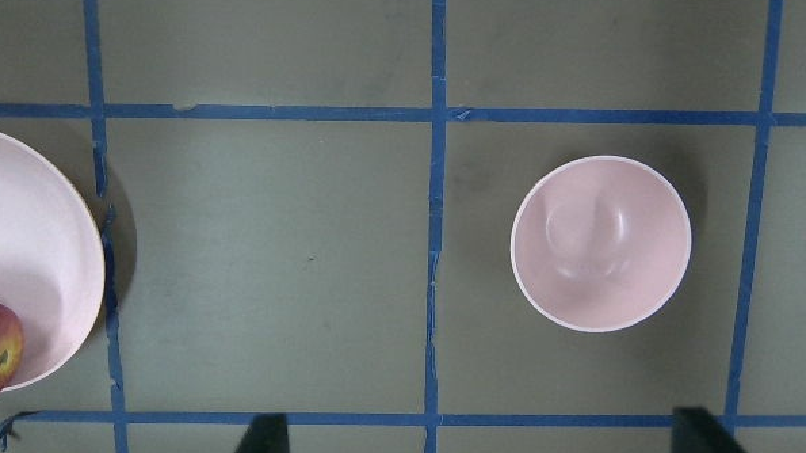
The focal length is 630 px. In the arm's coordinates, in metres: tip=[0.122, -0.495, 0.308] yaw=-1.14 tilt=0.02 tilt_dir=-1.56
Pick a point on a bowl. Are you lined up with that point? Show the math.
Bowl: pixel (603, 231)
Going straight down, the gripper lands at: (441, 230)
Gap right in the image ≈ 0.120 m
Gap up in the image ≈ -0.003 m
Image right, in the arm's axes = (cos(yaw), sin(yaw)) = (cos(-1.14), sin(-1.14)) = (0.418, -0.909)
Image up, in the arm's axes = (-sin(yaw), cos(yaw)) = (0.909, 0.418)
Move = gap right × image right + gap up × image up = 0.120 × (0.418, -0.909) + (-0.003) × (0.909, 0.418) = (0.047, -0.110) m
Target = tip + move = (0.122, -0.495) + (0.047, -0.110) = (0.169, -0.605) m
Length of the move = √(0.047² + (-0.110)²) = 0.120 m
Lined up (within 0.02 m)? 0.120 ≥ 0.02, so no
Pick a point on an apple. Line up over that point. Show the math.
Apple: pixel (7, 324)
Going straight down, the gripper lands at: (441, 230)
Gap right in the image ≈ -0.308 m
Gap up in the image ≈ -0.055 m
Image right, in the arm's axes = (cos(yaw), sin(yaw)) = (cos(-1.14), sin(-1.14)) = (0.418, -0.909)
Image up, in the arm's axes = (-sin(yaw), cos(yaw)) = (0.909, 0.418)
Move = gap right × image right + gap up × image up = -0.308 × (0.418, -0.909) + (-0.055) × (0.909, 0.418) = (-0.179, 0.257) m
Target = tip + move = (0.122, -0.495) + (-0.179, 0.257) = (-0.057, -0.238) m
Length of the move = √((-0.179)² + 0.257²) = 0.313 m
Lined up before the move (within 0.02 m)? 0.313 ≥ 0.02, so no
